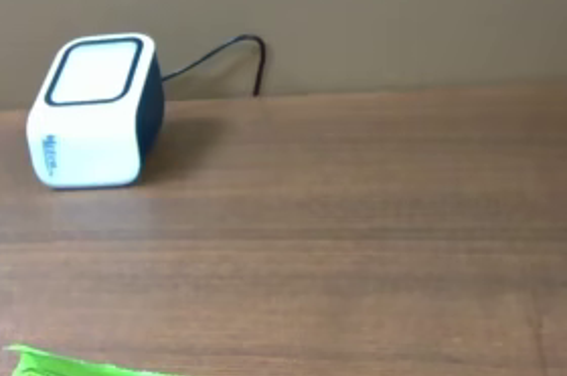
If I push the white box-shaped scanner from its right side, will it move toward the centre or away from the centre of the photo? away from the centre
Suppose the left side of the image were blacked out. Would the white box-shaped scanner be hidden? yes
